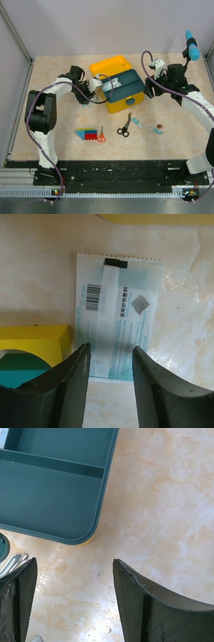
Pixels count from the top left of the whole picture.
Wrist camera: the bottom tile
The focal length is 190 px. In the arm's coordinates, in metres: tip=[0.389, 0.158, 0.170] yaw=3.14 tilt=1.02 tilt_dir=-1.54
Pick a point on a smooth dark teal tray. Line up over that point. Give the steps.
Smooth dark teal tray: at (6, 495)
Going straight down, the gripper lands at: (81, 564)
Offset right in the image ≈ -0.078 m
Offset up in the image ≈ 0.073 m
Image right, in the arm's axes = (cos(yaw), sin(yaw)) = (cos(3.14), sin(3.14)) = (-1.000, 0.002)
Image up, in the arm's axes = (-sin(yaw), cos(yaw)) = (-0.002, -1.000)
Move = offset right * image right + offset up * image up = -0.078 * (-1.000, 0.002) + 0.073 * (-0.002, -1.000) = (0.078, -0.073) m
Goal = tip + move = (0.389, 0.158) + (0.078, -0.073) = (0.467, 0.085) m
Distance to move = sqrt(0.078^2 + (-0.073)^2) = 0.107 m
Already lined up (within 0.02 m)? 0.107 >= 0.02, so no
